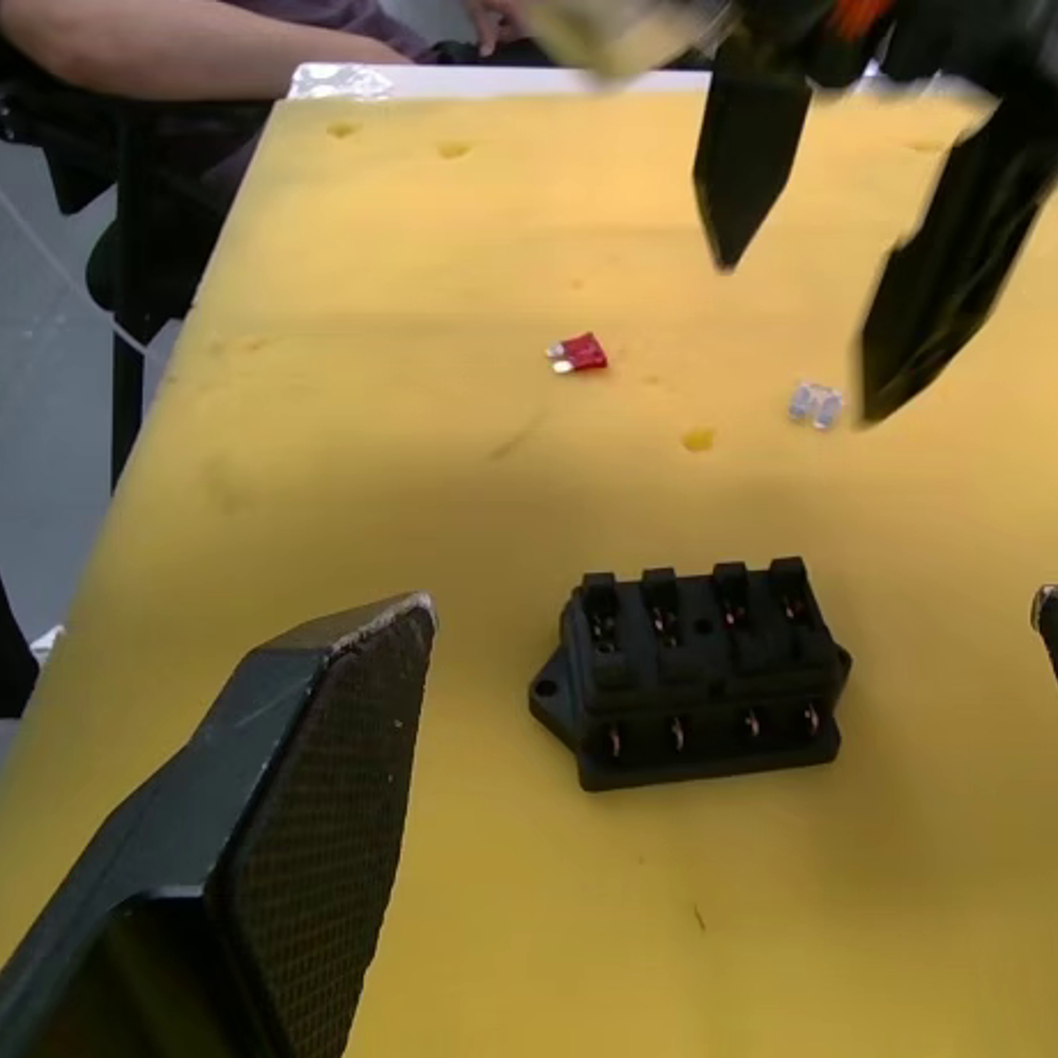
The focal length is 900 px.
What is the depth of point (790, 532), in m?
0.28
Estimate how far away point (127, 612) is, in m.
0.23
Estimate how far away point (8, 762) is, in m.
0.20
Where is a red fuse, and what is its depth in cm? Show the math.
Location: (578, 355)
Opposite edges: (548, 358), (603, 349)
Size in pixels = sqrt((603 - 548)**2 + (358 - 349)**2) = 56 px
True size ~ 2.0 cm
Distance from the camera = focal length * true size / size in pixels = 900 * 2.0 / 56 = 32.1 cm
